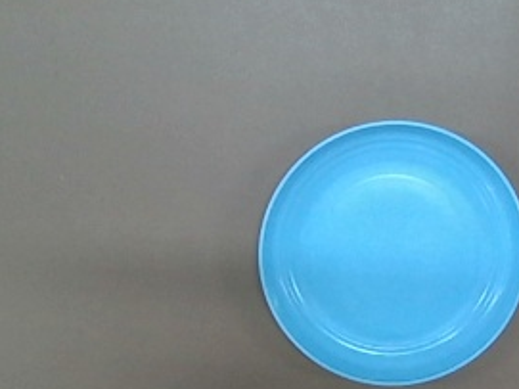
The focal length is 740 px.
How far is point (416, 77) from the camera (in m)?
0.537
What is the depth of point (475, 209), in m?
0.553
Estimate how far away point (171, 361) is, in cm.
58.5
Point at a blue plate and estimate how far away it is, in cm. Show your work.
Pixel: (393, 255)
Edges: (298, 348), (489, 157)
Size in pixels = √((489 − 298)² + (348 − 157)²) = 270 px
True size ≈ 19.8 cm
Distance = focal length × true size / size in pixels = 740 × 19.8 / 270 = 54.3 cm
